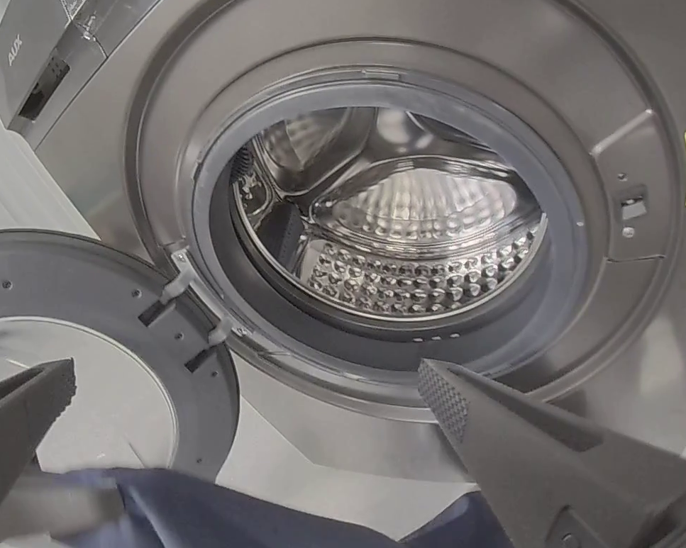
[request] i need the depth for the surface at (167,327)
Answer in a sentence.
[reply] The distance from the camera to the surface at (167,327) is 354 mm.
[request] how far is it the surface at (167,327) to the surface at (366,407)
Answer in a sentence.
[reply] The surface at (167,327) and the surface at (366,407) sit about 252 mm from each other.
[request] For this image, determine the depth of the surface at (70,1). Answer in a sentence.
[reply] In this image, the depth of the surface at (70,1) is roughly 162 mm.
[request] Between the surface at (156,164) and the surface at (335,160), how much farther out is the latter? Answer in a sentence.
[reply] The camera's distance to the surface at (335,160) is greater than its distance to the surface at (156,164) by 287 mm.
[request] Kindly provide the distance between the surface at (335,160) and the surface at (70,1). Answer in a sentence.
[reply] The Euclidean distance from the surface at (335,160) to the surface at (70,1) measures 446 mm.
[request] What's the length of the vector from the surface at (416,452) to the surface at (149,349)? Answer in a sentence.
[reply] A straight line from the surface at (416,452) to the surface at (149,349) would be 375 mm long.
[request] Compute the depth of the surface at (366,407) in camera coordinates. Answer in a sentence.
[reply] The surface at (366,407) lies at roughly 459 mm from the camera.
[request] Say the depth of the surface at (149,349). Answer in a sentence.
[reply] The surface at (149,349) lies at roughly 351 mm from the camera.
